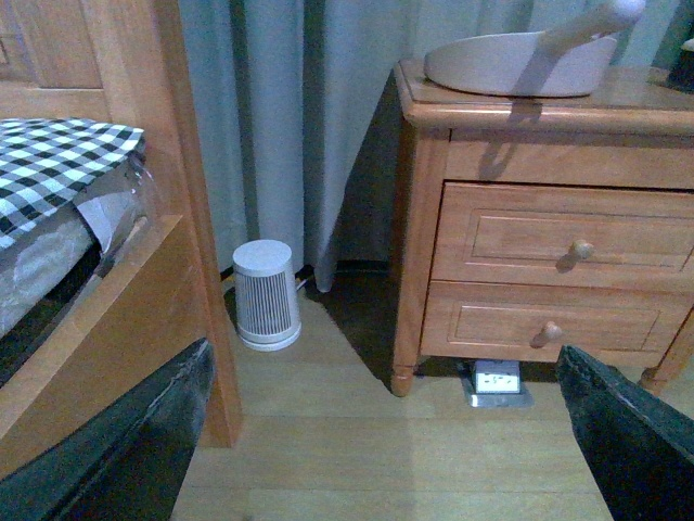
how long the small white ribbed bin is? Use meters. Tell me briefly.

It measures roughly 0.226 m.

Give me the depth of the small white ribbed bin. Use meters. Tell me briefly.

Approximately 0.850 m.

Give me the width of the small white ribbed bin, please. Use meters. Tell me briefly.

About 0.118 m.

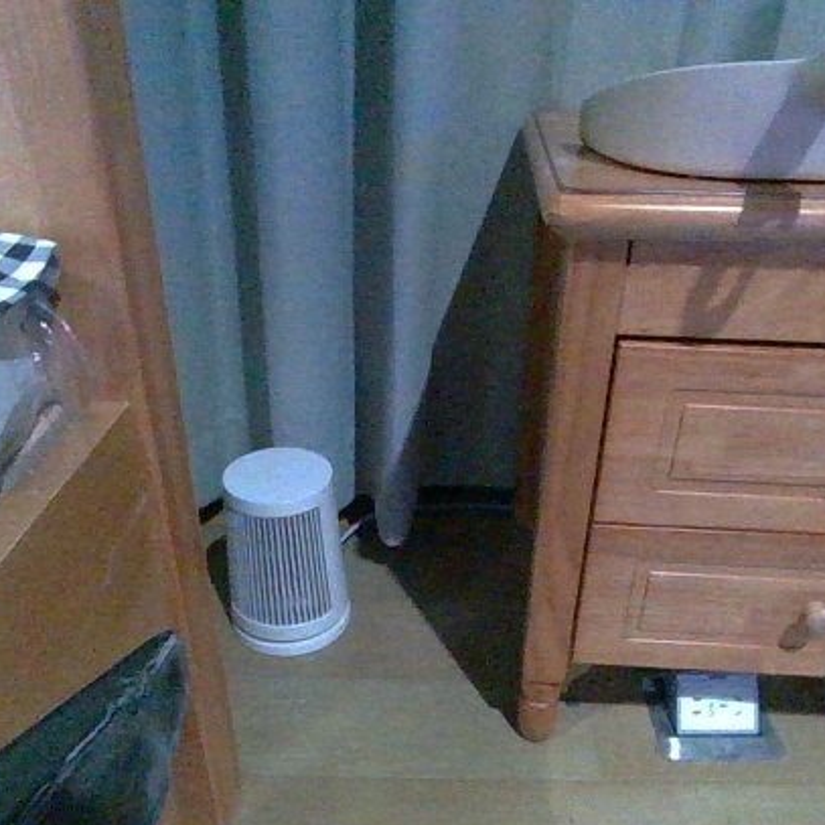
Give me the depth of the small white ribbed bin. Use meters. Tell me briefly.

Approximately 0.852 m.

